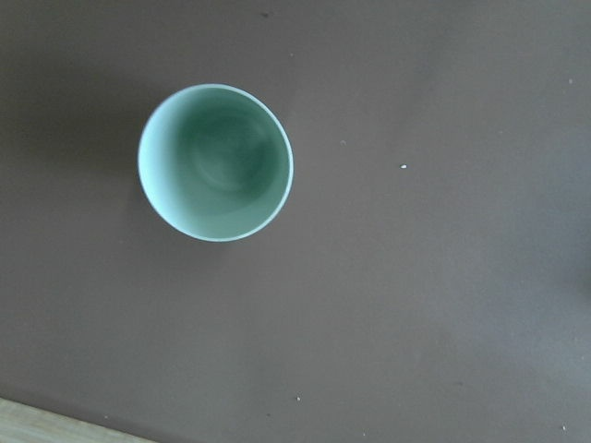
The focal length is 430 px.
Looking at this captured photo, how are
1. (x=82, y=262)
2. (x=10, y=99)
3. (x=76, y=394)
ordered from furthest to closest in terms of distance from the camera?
(x=76, y=394) → (x=82, y=262) → (x=10, y=99)

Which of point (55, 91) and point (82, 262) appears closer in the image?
point (55, 91)

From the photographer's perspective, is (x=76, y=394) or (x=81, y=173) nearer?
(x=81, y=173)

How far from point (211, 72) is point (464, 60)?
166 millimetres

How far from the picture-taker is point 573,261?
32.2 centimetres

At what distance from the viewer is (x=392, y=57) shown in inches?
11.00

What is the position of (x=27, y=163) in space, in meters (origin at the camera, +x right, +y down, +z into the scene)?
(-0.180, -0.038, 0.284)

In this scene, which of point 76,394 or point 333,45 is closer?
point 333,45

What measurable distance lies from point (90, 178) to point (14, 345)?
14.3cm

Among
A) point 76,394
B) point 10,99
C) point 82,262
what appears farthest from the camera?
point 76,394

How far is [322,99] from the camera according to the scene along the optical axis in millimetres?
284

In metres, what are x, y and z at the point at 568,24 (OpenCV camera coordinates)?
(0.179, -0.129, 0.280)

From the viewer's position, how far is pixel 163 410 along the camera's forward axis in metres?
0.337

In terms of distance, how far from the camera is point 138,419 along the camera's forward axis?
0.338 metres

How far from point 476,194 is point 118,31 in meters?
0.263

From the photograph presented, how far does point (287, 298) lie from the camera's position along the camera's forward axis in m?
0.318

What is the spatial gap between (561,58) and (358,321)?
23.1cm

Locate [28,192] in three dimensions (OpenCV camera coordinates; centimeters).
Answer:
(-18.2, -1.9, 28.9)

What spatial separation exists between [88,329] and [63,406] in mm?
71

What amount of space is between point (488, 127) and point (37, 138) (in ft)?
0.995

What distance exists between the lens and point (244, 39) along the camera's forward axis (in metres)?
0.272

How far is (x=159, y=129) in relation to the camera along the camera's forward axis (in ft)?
0.763

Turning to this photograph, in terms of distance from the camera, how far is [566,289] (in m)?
0.328
